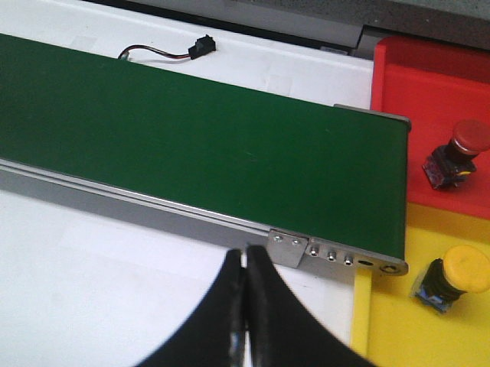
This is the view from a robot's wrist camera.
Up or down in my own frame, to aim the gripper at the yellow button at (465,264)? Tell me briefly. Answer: Move down.
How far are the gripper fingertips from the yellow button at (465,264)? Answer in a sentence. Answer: The yellow button at (465,264) is located 25.0 cm from the end effector's fingertips.
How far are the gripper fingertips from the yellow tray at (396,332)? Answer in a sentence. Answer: The yellow tray at (396,332) is located 27.9 cm from the end effector's fingertips.
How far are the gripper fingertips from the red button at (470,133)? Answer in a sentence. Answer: The red button at (470,133) is located 33.4 cm from the end effector's fingertips.
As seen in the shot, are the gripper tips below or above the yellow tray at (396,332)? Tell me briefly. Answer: In the shot, the gripper tips are above the yellow tray at (396,332).
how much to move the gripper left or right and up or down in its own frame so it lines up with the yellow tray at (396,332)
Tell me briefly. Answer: You'd move 13.2 cm to the right and 17.8 cm down.
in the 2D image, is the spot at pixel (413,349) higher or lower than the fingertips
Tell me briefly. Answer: In the 2D image, the spot at pixel (413,349) appears lower than the fingertips.
